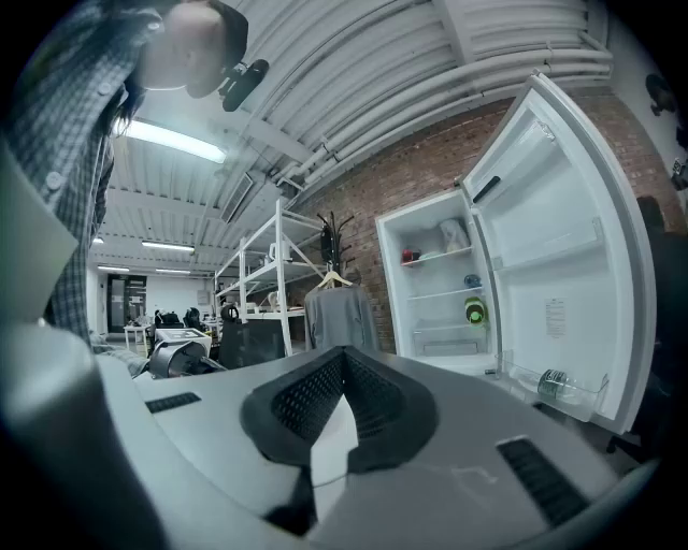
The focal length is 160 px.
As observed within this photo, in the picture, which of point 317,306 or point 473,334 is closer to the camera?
point 473,334

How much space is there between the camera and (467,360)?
571mm

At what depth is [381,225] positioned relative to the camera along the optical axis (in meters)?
0.82

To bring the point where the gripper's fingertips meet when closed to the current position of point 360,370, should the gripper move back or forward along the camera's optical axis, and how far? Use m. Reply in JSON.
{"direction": "back", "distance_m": 0.020}

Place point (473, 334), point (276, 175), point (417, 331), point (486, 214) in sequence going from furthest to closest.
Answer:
1. point (276, 175)
2. point (417, 331)
3. point (473, 334)
4. point (486, 214)

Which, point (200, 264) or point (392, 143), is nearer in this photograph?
point (392, 143)

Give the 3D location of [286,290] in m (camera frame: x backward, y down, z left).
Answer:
(-2.156, 0.254, 0.825)

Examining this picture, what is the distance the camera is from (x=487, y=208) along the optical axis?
0.41 m

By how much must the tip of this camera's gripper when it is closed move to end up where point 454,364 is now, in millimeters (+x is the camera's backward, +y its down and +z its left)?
(-467, 350, -476)

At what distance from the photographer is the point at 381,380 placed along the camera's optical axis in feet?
0.23

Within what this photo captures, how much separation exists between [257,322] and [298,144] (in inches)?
72.66

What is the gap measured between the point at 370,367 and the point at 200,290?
552.5 centimetres

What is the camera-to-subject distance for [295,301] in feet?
6.67

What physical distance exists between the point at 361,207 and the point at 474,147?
3.701 feet

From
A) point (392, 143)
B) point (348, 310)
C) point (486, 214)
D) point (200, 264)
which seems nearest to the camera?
point (486, 214)

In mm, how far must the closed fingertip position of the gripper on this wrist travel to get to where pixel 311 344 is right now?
1063

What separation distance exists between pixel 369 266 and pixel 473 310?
3.113ft

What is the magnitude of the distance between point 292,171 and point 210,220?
93.90 inches

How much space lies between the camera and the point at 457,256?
0.92 meters

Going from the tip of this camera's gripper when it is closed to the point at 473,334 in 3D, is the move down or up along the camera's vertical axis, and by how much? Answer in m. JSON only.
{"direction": "down", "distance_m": 0.239}

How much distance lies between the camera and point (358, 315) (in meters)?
0.98

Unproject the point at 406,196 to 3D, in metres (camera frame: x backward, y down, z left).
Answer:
(-1.258, -0.647, -0.514)

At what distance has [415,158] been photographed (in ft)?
3.93

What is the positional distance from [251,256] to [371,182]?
1.92 meters

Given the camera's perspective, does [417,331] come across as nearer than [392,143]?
Yes

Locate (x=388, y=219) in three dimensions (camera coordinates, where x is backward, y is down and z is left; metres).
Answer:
(-0.788, -0.267, -0.215)

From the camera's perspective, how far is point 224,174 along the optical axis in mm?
1301
